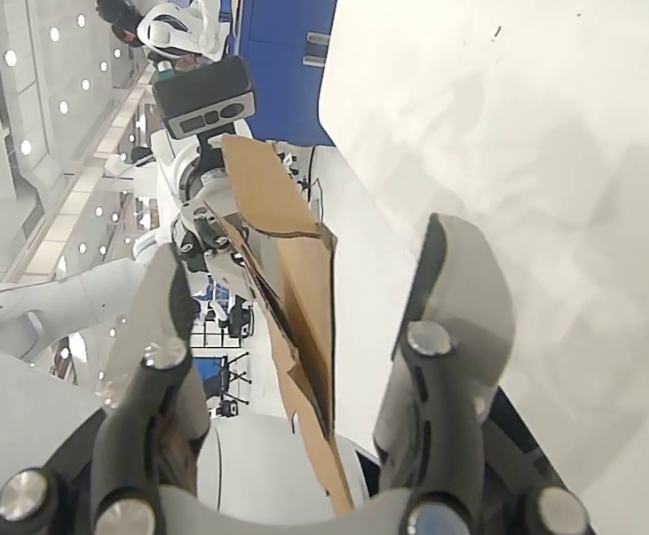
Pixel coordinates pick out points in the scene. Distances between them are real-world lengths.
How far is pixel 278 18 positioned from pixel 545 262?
1253mm

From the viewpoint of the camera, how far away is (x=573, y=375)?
0.845ft

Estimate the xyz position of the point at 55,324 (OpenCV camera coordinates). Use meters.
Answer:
(-0.419, 0.091, 0.630)

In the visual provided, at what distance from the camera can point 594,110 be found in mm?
248

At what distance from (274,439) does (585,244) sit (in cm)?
41.8

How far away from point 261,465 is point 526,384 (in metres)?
0.33

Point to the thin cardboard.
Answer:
(309, 327)

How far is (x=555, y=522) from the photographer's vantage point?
0.07 metres

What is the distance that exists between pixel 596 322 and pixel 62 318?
0.68 meters

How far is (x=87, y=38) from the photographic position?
6229 mm

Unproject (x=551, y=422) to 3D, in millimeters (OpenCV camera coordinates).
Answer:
(138, 93, 272)

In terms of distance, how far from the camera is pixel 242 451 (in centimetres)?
51.3

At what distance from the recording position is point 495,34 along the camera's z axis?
324 mm

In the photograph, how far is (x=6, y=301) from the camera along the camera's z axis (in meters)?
0.57

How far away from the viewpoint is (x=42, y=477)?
0.07 metres

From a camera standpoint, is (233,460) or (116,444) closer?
(116,444)

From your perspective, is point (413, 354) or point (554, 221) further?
point (554, 221)

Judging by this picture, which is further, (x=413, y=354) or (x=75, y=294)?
(x=75, y=294)
